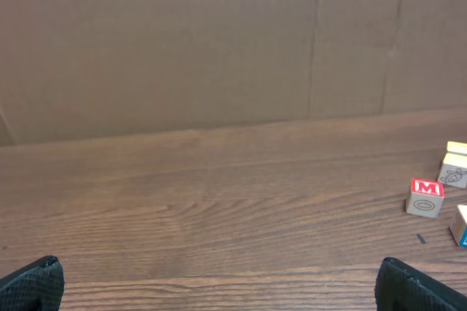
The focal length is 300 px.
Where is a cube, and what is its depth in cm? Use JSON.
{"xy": [457, 165], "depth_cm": 36.8}
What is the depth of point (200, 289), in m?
0.286
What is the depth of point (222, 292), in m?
0.281
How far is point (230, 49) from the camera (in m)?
0.556
